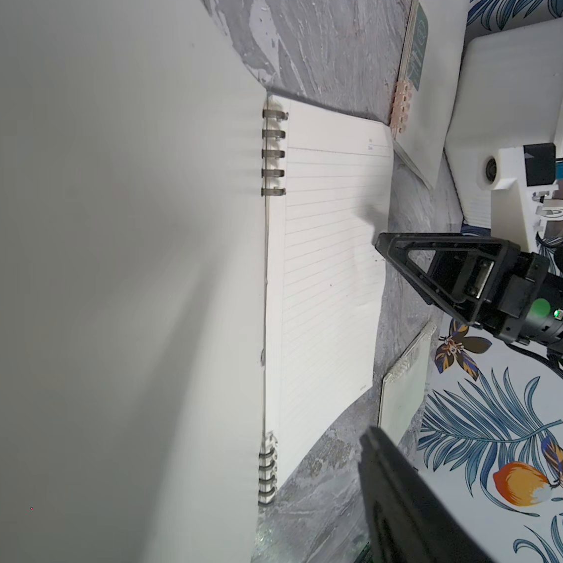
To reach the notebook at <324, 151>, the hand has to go right.
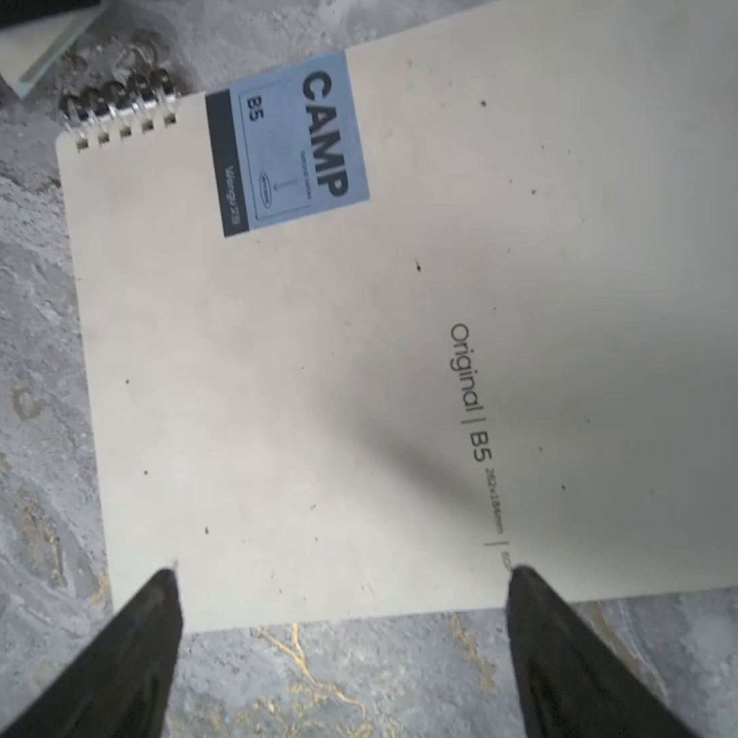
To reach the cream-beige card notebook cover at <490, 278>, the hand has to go right.
